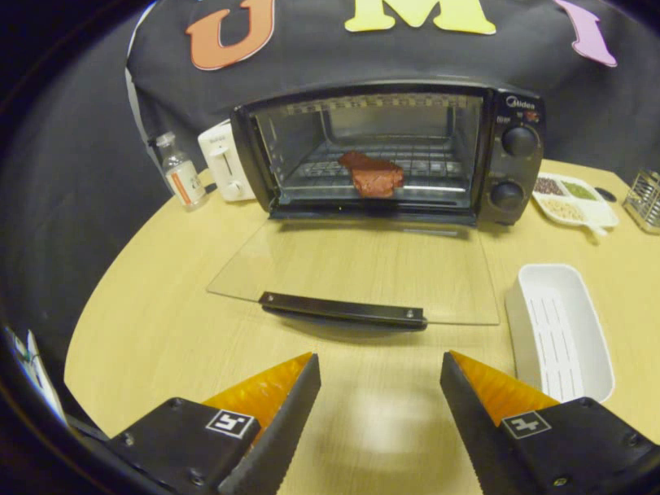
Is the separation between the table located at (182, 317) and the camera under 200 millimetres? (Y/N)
N

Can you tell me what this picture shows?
A robot's gripper faces an open black toaster oven with a reddish-brown piece of food on its rack, set on a light wooden table with a white basket and other kitchen items around it.

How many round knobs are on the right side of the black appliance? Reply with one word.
Two

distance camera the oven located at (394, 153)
422 millimetres.

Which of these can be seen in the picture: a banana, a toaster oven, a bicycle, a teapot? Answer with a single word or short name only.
Oven

